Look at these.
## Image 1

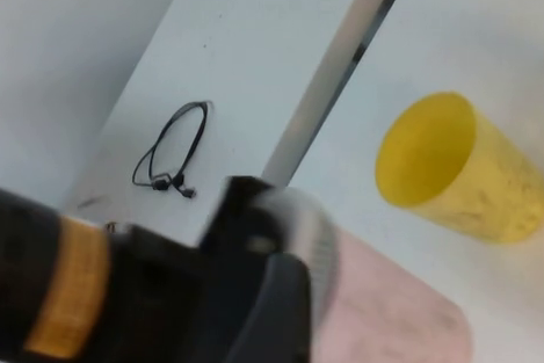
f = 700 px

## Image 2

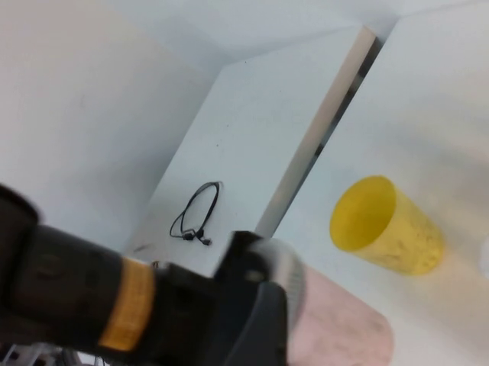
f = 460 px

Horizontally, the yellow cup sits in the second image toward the right.
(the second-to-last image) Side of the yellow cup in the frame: right.
